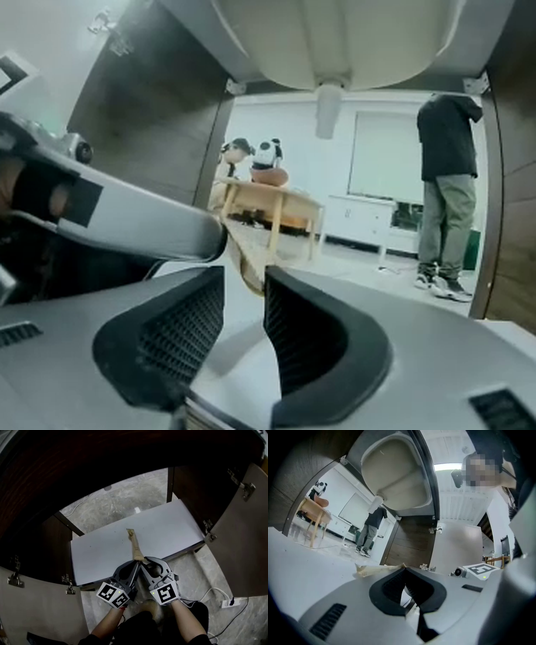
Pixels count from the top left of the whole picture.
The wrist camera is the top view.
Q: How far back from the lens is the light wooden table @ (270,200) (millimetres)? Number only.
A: 1160
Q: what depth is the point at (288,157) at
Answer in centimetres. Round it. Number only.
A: 420
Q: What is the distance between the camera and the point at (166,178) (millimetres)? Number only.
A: 495
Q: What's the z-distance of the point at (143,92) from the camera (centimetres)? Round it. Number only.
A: 36
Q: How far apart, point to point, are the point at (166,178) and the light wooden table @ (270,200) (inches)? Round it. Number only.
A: 28
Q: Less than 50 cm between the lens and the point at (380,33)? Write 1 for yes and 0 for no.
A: 1
